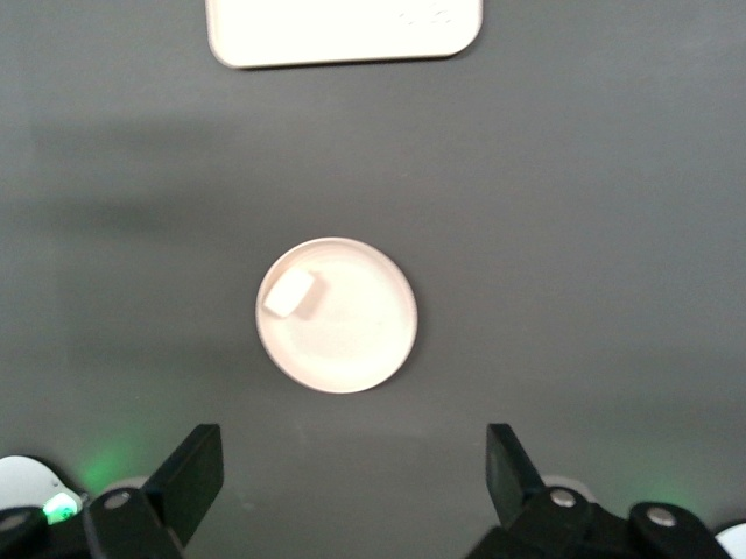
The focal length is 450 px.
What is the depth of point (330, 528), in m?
0.646
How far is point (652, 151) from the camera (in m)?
0.492
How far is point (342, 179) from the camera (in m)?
0.540
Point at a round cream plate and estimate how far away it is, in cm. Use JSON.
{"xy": [356, 339], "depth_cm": 57.1}
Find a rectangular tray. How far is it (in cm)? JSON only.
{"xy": [344, 29], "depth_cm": 50.1}
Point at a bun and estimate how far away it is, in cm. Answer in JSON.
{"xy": [291, 291], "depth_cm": 53.6}
